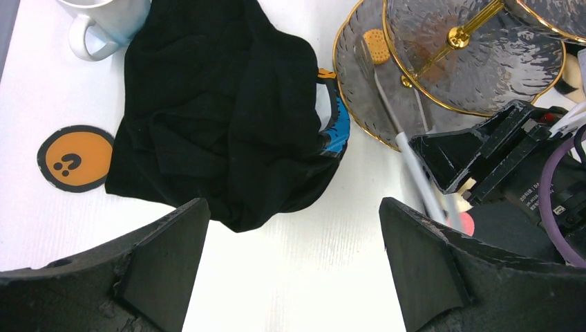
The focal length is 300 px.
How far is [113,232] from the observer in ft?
1.170

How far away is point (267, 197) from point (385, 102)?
222 mm

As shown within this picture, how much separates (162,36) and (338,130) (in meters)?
0.244

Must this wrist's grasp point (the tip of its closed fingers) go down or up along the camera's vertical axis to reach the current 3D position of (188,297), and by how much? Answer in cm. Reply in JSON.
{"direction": "down", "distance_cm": 3.5}

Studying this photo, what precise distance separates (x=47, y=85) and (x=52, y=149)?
8.2cm

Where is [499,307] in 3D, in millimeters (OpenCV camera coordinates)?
(43, 30, 62)

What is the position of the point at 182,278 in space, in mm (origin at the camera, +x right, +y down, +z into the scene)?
(-44, 42, 113)

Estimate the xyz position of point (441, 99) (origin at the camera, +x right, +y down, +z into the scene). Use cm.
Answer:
(13.7, -6.5, 28.3)

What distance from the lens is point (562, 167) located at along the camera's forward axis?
0.750 feet

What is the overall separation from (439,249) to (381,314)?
350 millimetres

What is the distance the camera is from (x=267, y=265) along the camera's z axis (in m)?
0.377

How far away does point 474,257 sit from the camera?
0.242 ft

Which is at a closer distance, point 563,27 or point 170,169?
point 563,27

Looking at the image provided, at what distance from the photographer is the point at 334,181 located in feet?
1.314

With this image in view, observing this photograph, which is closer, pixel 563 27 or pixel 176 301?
pixel 176 301

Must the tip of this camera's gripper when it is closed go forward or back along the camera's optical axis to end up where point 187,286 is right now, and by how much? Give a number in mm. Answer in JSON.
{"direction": "back", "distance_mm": 30}

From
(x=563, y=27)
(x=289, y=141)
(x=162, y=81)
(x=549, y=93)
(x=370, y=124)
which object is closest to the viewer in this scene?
(x=563, y=27)

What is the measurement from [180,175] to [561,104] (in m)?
0.568

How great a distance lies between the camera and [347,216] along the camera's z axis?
397mm

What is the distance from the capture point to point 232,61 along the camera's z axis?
356 mm

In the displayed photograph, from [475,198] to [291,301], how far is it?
0.800 ft

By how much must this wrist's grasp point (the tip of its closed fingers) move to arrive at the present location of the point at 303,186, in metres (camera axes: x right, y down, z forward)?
(0.008, 0.005, 0.214)

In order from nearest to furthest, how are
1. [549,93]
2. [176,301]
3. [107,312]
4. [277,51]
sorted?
[107,312], [176,301], [277,51], [549,93]

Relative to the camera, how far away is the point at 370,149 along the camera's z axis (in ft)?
1.354

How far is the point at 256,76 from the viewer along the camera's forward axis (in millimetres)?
321

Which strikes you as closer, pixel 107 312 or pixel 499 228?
pixel 107 312

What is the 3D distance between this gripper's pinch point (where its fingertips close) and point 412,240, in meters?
0.061
